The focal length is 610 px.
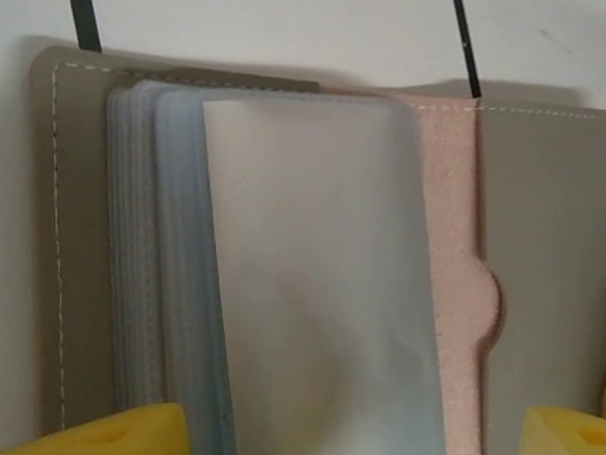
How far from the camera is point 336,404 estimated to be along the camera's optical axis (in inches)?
4.39

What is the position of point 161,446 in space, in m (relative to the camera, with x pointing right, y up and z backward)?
(-0.019, -0.030, -0.085)

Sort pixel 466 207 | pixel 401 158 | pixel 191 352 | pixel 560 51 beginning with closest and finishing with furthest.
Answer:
pixel 191 352, pixel 401 158, pixel 466 207, pixel 560 51

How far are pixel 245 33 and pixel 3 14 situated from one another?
4.6cm

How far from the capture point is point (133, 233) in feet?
0.354

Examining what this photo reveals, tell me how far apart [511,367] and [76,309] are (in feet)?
0.348

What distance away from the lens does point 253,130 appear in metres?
0.105

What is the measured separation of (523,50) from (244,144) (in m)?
0.111

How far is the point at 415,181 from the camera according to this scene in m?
0.130

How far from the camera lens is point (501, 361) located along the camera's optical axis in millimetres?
153

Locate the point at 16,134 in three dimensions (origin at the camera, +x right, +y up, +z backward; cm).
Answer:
(-5.0, 1.6, -10.8)

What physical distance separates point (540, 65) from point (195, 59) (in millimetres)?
109

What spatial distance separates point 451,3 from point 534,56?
0.113 ft

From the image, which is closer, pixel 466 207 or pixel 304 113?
pixel 304 113

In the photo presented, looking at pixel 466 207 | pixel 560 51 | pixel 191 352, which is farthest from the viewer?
pixel 560 51

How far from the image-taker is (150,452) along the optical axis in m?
0.081

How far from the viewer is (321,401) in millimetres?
110

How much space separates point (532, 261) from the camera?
0.517 ft

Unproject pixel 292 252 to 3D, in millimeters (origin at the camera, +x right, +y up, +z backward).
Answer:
(-2, -4, -108)

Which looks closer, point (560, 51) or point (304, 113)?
point (304, 113)

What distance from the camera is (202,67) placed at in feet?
0.414

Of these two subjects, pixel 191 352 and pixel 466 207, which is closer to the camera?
pixel 191 352

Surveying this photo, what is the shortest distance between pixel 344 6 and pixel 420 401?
92 mm
